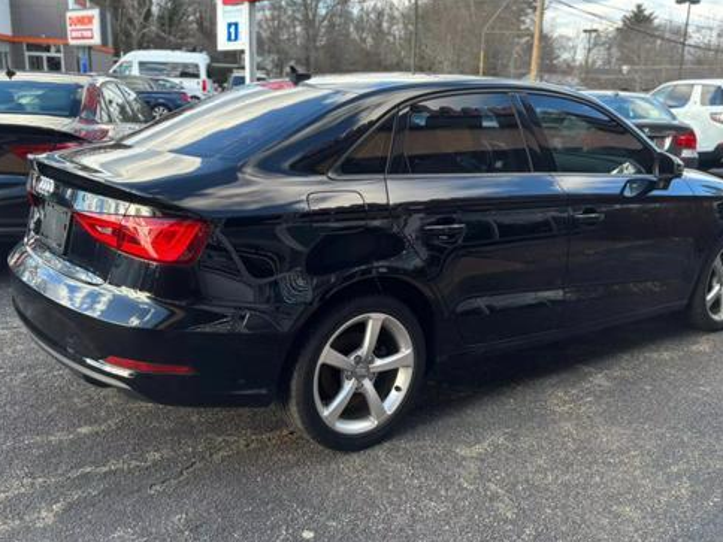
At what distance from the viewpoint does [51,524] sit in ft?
8.58

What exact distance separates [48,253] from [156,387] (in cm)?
86

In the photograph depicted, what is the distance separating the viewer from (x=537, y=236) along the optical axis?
11.9 ft

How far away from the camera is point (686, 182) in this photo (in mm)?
4506

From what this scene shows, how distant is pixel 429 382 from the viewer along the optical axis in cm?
400

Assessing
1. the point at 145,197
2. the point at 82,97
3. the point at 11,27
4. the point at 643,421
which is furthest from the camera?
the point at 11,27

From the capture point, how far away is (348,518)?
272cm

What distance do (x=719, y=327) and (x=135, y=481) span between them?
13.1 ft

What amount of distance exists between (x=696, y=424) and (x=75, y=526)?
2859mm

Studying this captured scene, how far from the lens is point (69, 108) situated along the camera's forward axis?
5.73 meters

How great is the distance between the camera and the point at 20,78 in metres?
6.02

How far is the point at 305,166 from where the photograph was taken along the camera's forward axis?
2.96 m

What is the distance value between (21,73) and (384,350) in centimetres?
459

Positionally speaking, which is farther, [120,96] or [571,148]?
[120,96]

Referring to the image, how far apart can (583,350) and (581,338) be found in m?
0.23

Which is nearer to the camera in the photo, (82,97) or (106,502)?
(106,502)

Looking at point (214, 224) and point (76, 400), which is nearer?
point (214, 224)

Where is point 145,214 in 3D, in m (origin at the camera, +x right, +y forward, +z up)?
(-0.79, 2.66, 0.21)

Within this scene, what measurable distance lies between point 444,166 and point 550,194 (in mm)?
653

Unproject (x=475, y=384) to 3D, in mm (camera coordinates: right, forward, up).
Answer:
(632, 4004, -628)

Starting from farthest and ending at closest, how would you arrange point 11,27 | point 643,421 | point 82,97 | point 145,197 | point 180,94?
1. point 11,27
2. point 180,94
3. point 82,97
4. point 643,421
5. point 145,197

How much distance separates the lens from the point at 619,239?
13.3 feet

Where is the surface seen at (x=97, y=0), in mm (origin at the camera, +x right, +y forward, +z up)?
(-18937, 52757, 19412)
